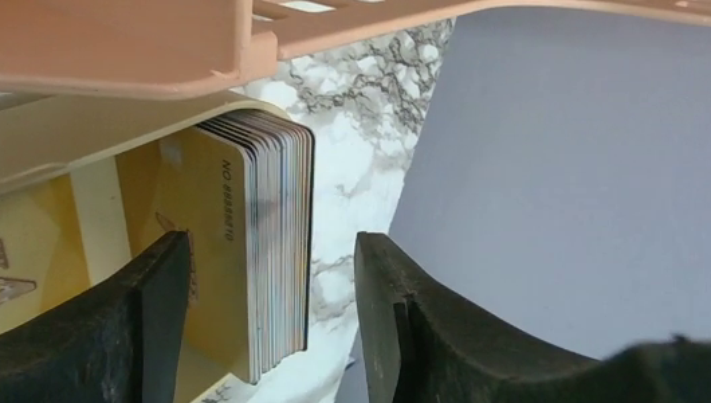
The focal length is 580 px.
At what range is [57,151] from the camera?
0.119 meters

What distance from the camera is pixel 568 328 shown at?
38.7 centimetres

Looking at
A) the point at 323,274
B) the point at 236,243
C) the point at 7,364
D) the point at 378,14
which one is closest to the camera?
the point at 7,364

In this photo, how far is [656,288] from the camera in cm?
35.5

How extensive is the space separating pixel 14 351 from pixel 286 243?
0.301ft

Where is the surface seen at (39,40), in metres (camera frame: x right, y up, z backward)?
(-0.049, 0.025, -0.085)

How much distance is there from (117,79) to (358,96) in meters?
0.219

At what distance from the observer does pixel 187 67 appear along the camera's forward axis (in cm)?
8.1

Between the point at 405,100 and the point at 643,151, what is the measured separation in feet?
0.460

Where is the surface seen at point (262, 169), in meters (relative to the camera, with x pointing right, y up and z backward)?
(-0.023, 0.008, -0.141)

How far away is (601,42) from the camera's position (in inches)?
13.75

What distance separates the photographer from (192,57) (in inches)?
3.34

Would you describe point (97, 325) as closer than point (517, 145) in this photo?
Yes

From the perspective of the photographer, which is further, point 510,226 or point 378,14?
point 510,226

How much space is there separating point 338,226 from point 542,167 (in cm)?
14.4

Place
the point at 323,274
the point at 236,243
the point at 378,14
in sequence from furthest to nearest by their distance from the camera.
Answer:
the point at 323,274, the point at 236,243, the point at 378,14

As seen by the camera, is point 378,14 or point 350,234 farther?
point 350,234

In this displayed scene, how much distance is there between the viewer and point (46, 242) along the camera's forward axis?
0.162m

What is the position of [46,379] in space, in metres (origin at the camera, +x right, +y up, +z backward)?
(-0.033, -0.019, -0.061)

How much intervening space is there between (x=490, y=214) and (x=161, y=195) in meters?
0.283

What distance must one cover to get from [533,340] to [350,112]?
0.708 feet

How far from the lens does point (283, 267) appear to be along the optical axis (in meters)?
0.162

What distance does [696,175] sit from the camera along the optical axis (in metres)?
0.335
